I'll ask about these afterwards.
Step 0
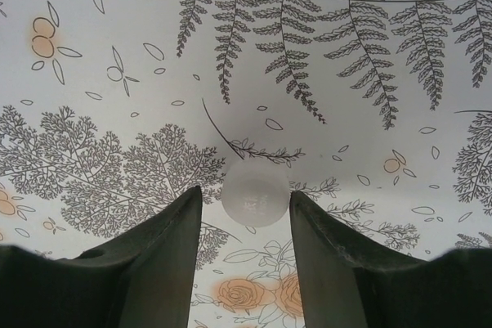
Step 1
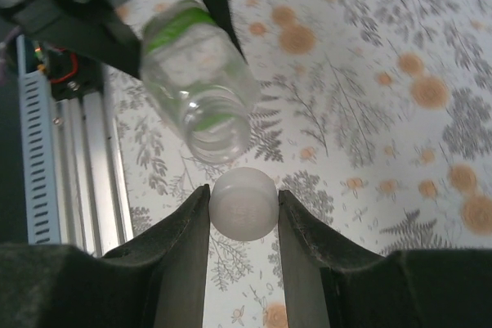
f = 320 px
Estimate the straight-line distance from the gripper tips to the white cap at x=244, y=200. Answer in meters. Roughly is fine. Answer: approximately 0.01 m
